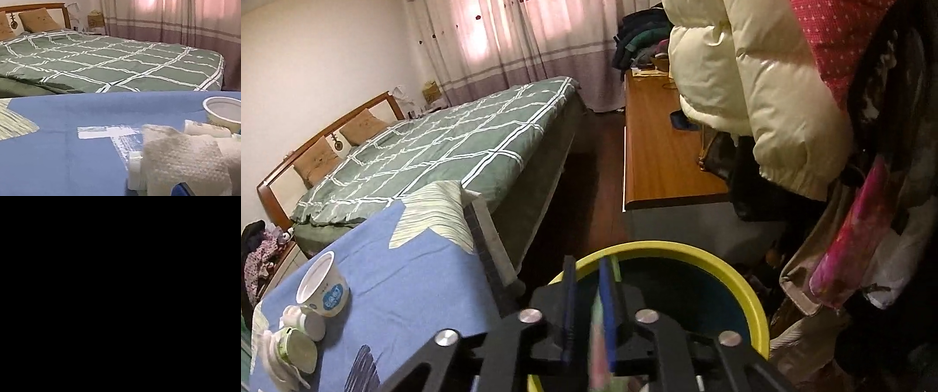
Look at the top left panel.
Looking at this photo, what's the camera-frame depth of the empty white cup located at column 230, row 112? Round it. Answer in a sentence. In this image, the depth of the empty white cup located at column 230, row 112 is roughly 0.3 metres.
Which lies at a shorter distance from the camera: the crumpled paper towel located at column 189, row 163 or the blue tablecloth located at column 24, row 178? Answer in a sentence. Of the crumpled paper towel located at column 189, row 163 and the blue tablecloth located at column 24, row 178, the shallower in depth is the crumpled paper towel.
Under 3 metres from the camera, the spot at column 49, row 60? yes
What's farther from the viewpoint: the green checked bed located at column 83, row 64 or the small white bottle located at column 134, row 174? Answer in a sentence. Between the green checked bed located at column 83, row 64 and the small white bottle located at column 134, row 174, the one lying at greater depth is the green checked bed.
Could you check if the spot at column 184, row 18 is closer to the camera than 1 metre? no
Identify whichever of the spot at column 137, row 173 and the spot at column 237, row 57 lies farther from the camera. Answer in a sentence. Of the spot at column 137, row 173 and the spot at column 237, row 57, the one with the larger depth is the spot at column 237, row 57.
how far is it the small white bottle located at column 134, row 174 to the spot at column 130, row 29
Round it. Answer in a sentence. The vector from the small white bottle located at column 134, row 174 to the spot at column 130, row 29 has a length of 3.4 metres.
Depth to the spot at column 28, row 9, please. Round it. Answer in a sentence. Looking through the camera, the spot at column 28, row 9 is about 2.5 metres away.
